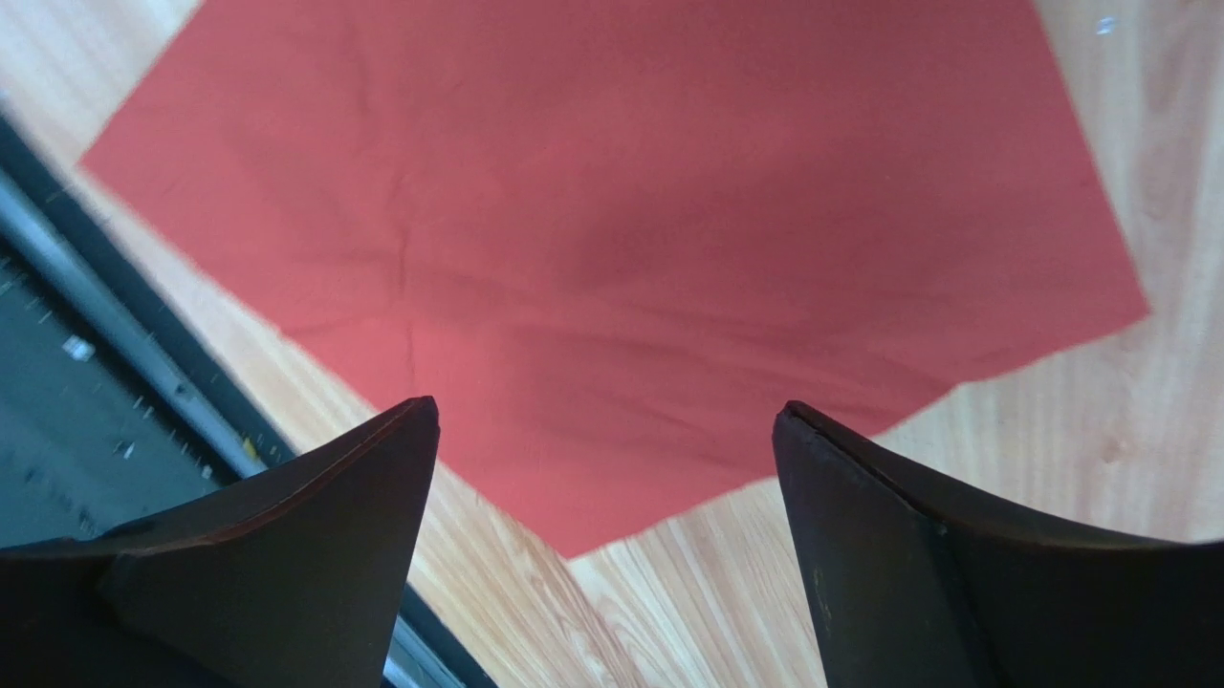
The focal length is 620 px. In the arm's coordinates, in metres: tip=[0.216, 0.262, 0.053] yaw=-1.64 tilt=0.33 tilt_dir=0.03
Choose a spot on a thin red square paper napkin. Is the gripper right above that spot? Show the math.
Thin red square paper napkin: at (618, 215)
Going straight down, the gripper lands at: (607, 336)
Offset right in the image ≈ 0.003 m
Offset up in the image ≈ 0.037 m
Image right, in the arm's axes = (cos(yaw), sin(yaw)) = (cos(-1.64), sin(-1.64)) = (-0.069, -0.998)
Image up, in the arm's axes = (-sin(yaw), cos(yaw)) = (0.998, -0.069)
Move = offset right × image right + offset up × image up = 0.003 × (-0.069, -0.998) + 0.037 × (0.998, -0.069) = (0.037, -0.006) m
Target = tip + move = (0.216, 0.262) + (0.037, -0.006) = (0.253, 0.256) m
Length of the move = √(0.037² + (-0.006)²) = 0.037 m
Lined up (within 0.02 m)? 0.037 ≥ 0.02, so no
